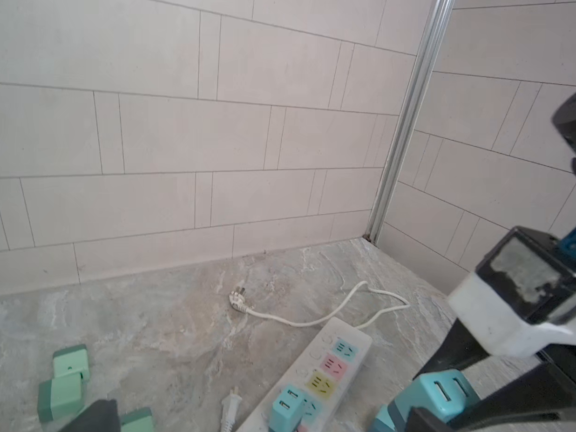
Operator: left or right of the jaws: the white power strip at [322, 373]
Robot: right
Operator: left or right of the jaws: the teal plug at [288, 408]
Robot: right
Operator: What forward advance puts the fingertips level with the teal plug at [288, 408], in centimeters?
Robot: roughly 16.5cm
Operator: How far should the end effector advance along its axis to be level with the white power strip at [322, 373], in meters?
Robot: roughly 0.248m
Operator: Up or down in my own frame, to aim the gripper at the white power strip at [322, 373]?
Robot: down
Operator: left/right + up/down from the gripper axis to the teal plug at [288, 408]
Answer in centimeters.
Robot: right 2.6cm, then down 23.3cm
